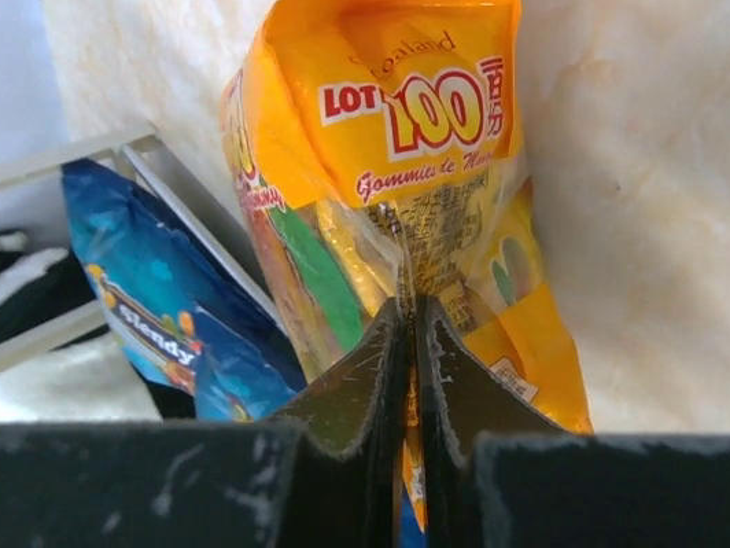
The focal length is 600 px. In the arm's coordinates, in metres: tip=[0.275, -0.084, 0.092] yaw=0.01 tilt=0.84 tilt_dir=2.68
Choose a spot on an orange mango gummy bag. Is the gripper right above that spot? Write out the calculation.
Orange mango gummy bag: pixel (371, 122)
Going straight down, the gripper lands at: (478, 265)
Error right in the picture ≈ -0.013 m
Error up in the picture ≈ 0.045 m
Picture right, in the arm's axes = (cos(yaw), sin(yaw)) = (cos(0.01), sin(0.01)) = (1.000, 0.010)
Picture up, in the arm's axes = (-sin(yaw), cos(yaw)) = (-0.010, 1.000)
Move = error right × picture right + error up × picture up = -0.013 × (1.000, 0.010) + 0.045 × (-0.010, 1.000) = (-0.013, 0.045) m
Goal = tip + move = (0.275, -0.084) + (-0.013, 0.045) = (0.262, -0.039) m
Distance to move = √((-0.013)² + 0.045²) = 0.047 m
Lined up (within 0.02 m)? 0.047 ≥ 0.02, so no
